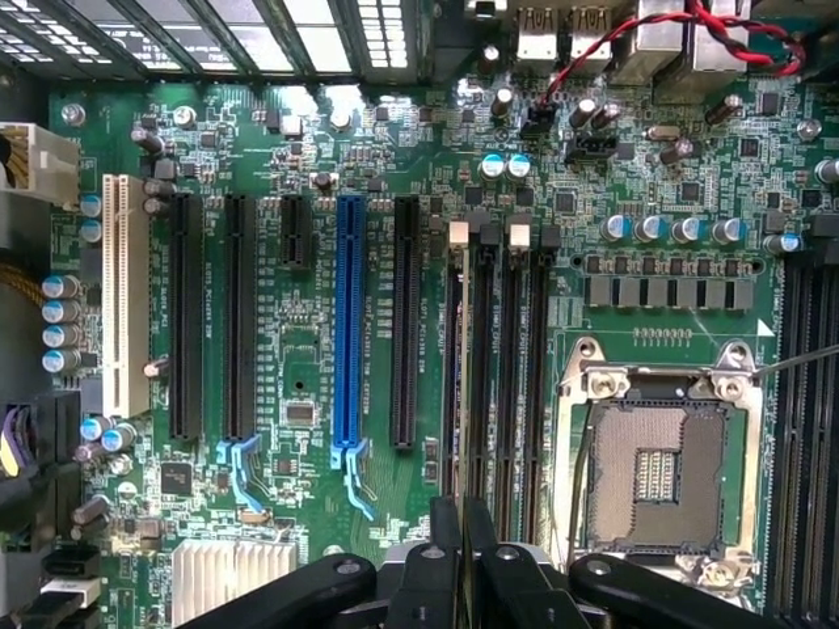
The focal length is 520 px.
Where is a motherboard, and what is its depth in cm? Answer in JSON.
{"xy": [350, 304], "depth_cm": 18.6}
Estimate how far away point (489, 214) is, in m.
0.19
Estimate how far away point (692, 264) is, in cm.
19.0
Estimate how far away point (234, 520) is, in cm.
19.8
